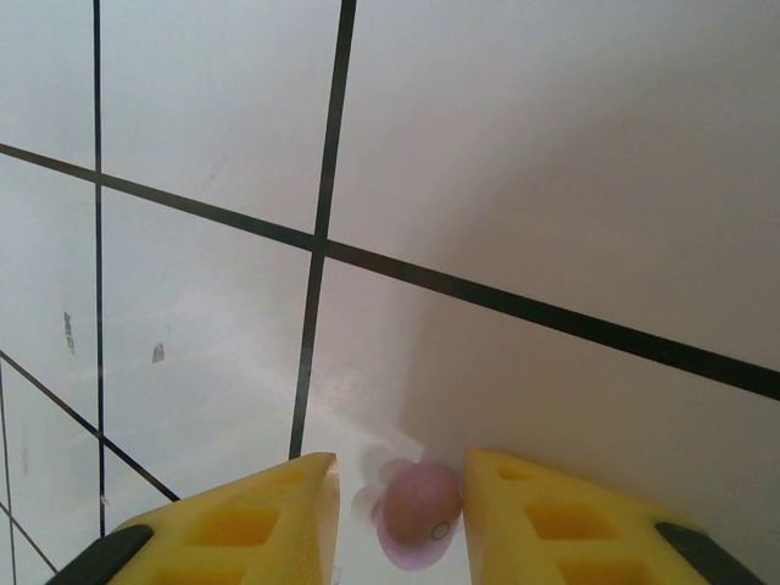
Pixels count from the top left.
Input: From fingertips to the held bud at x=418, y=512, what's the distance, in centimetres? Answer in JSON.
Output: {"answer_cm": 0.7}
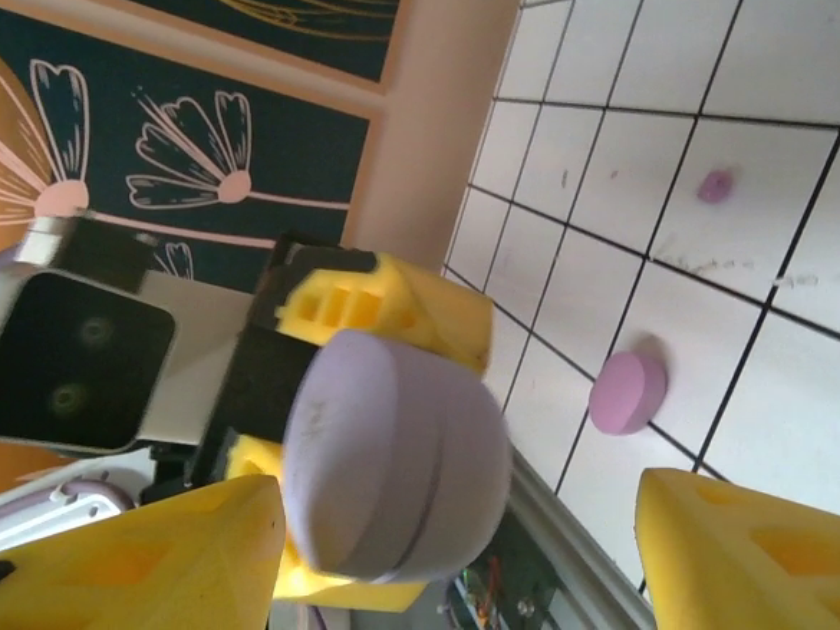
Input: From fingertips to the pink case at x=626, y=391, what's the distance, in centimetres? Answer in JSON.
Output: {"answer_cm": 29.8}
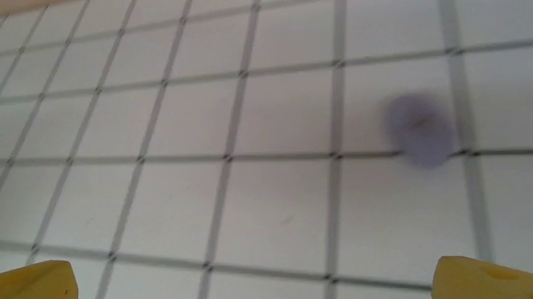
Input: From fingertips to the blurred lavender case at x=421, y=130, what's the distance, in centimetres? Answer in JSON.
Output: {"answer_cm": 21.8}
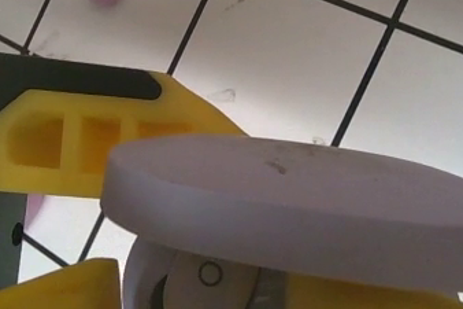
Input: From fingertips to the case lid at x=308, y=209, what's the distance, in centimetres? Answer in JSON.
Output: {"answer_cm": 3.8}
